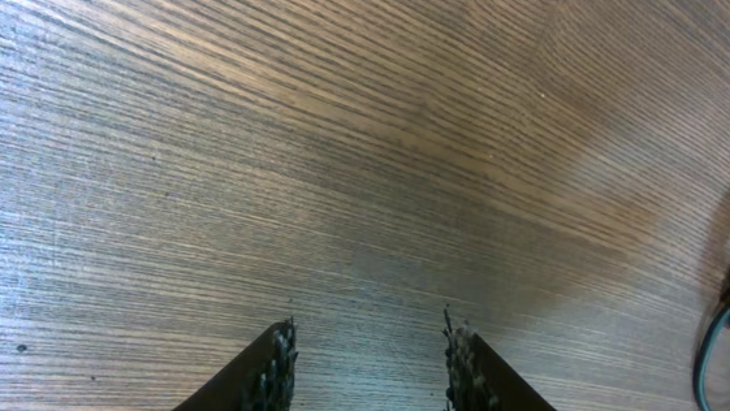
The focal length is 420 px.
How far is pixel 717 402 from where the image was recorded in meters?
0.32

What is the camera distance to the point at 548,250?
7.87 inches

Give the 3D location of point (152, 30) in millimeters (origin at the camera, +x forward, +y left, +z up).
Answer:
(119, 59, 49)

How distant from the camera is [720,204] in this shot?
0.23 meters

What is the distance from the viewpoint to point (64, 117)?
0.12 meters

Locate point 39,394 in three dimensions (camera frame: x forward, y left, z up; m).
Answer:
(0.144, 0.108, -0.063)

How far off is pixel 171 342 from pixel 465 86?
0.14 meters

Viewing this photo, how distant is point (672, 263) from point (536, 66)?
6.28 inches

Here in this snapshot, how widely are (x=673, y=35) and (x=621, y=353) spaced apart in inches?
7.09

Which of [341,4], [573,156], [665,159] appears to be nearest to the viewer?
[341,4]

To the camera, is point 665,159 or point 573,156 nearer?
point 573,156

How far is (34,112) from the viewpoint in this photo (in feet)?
0.38

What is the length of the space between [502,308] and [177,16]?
0.587ft

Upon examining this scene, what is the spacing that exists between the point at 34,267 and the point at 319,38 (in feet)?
0.37

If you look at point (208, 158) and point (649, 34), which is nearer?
point (208, 158)

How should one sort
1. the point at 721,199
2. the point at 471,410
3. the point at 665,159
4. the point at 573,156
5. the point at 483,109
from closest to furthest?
1. the point at 471,410
2. the point at 483,109
3. the point at 573,156
4. the point at 665,159
5. the point at 721,199

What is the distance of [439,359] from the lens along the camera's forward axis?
0.20 meters

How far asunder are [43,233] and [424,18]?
0.14 m

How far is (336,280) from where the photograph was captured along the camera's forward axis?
0.17 metres

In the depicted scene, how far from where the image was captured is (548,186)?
0.611ft

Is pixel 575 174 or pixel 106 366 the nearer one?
pixel 106 366

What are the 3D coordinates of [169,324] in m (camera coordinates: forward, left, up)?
(0.150, 0.068, -0.042)

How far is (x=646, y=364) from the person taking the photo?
0.866 ft
